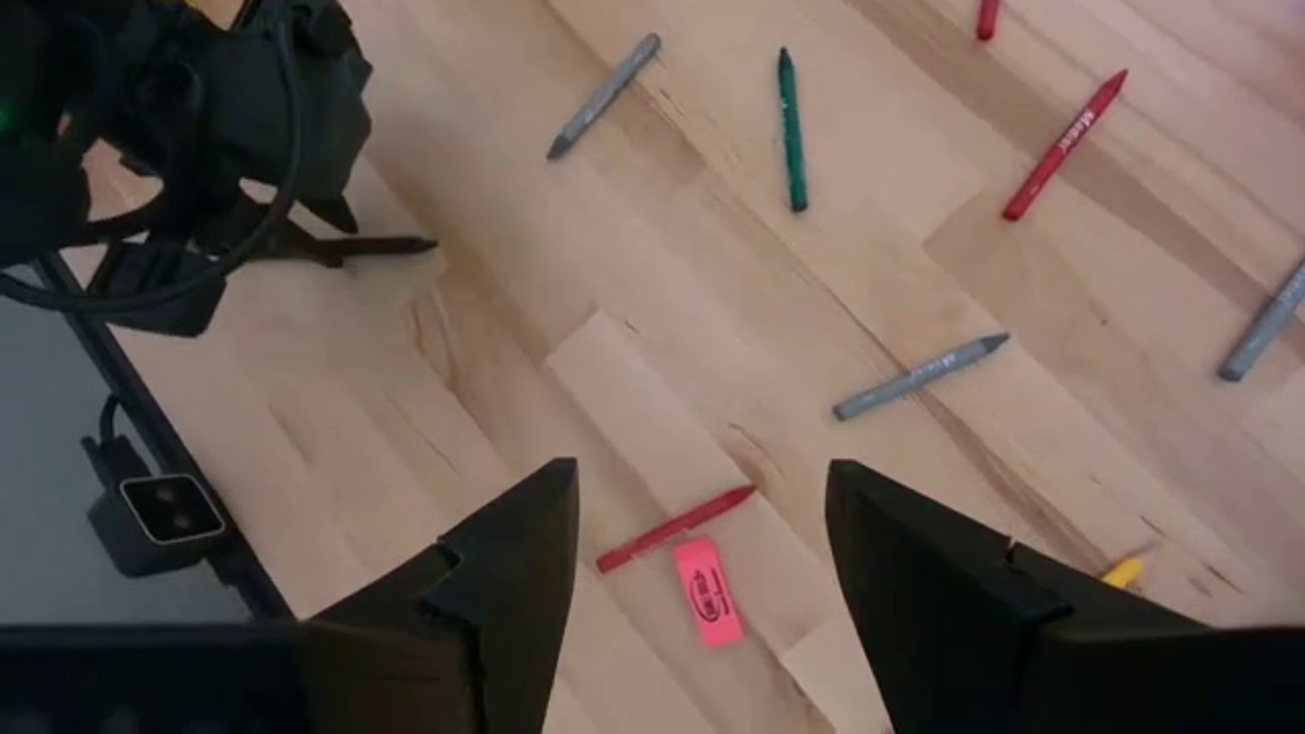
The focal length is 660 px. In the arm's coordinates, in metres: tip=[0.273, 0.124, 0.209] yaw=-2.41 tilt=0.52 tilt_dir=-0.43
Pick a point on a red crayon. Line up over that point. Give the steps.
Red crayon: at (673, 529)
Where the gripper would land: (769, 460)
Offset right in the picture ≈ -0.047 m
Offset up in the picture ≈ -0.034 m
Picture right, in the arm's axes = (cos(yaw), sin(yaw)) = (cos(-2.41), sin(-2.41)) = (-0.744, -0.668)
Picture up, in the arm's axes = (-sin(yaw), cos(yaw)) = (0.668, -0.744)
Move = offset right × picture right + offset up × picture up = -0.047 × (-0.744, -0.668) + (-0.034) × (0.668, -0.744) = (0.012, 0.057) m
New position = tip + move = (0.273, 0.124) + (0.012, 0.057) = (0.285, 0.181) m
Length of the move = √(0.012² + 0.057²) = 0.058 m
Lined up before moving (within 0.02 m)? 0.058 ≥ 0.02, so no
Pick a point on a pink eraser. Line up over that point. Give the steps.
Pink eraser: at (708, 594)
Where the gripper would land: (769, 460)
Offset right in the picture ≈ -0.029 m
Offset up in the picture ≈ -0.065 m
Picture right, in the arm's axes = (cos(yaw), sin(yaw)) = (cos(-2.41), sin(-2.41)) = (-0.744, -0.668)
Picture up, in the arm's axes = (-sin(yaw), cos(yaw)) = (0.668, -0.744)
Move = offset right × picture right + offset up × picture up = -0.029 × (-0.744, -0.668) + (-0.065) × (0.668, -0.744) = (-0.022, 0.068) m
New position = tip + move = (0.273, 0.124) + (-0.022, 0.068) = (0.251, 0.192) m
Length of the move = √((-0.022)² + 0.068²) = 0.071 m
Lined up before moving (within 0.02 m)? 0.071 ≥ 0.02, so no
